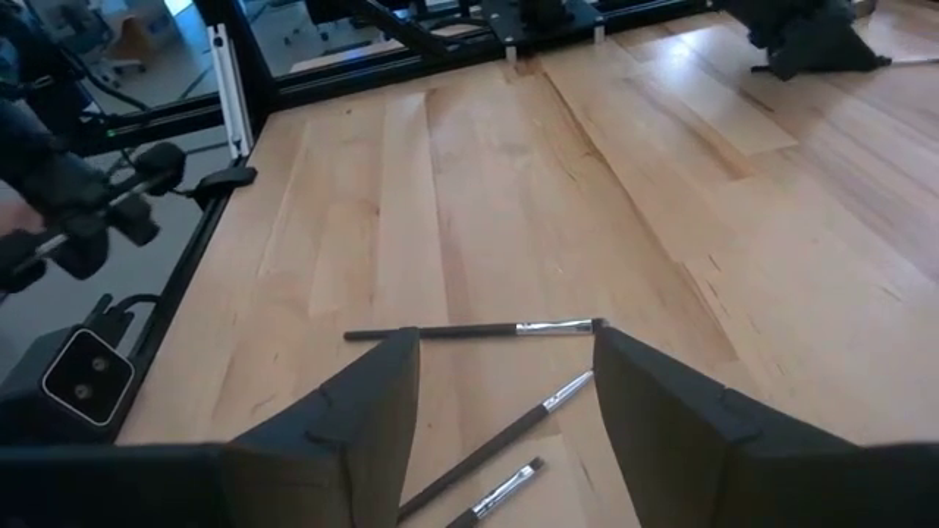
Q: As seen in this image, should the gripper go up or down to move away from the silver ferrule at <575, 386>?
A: up
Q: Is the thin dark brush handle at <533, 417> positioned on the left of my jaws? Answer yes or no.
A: no
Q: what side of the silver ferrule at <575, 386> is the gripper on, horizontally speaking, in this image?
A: left
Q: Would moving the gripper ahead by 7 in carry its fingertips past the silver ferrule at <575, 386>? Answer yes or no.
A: yes
